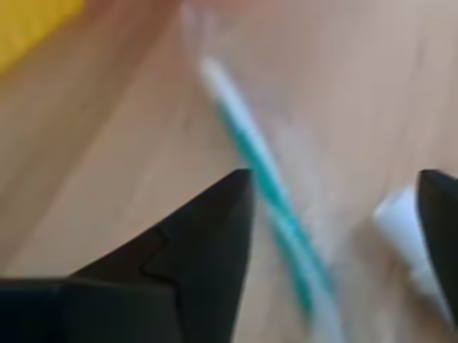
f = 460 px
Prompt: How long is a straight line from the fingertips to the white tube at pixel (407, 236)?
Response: about 4.5 cm

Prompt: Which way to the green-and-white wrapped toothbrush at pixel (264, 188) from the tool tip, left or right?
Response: left

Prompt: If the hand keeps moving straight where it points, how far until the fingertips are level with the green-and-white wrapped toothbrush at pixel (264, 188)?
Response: about 3.0 cm

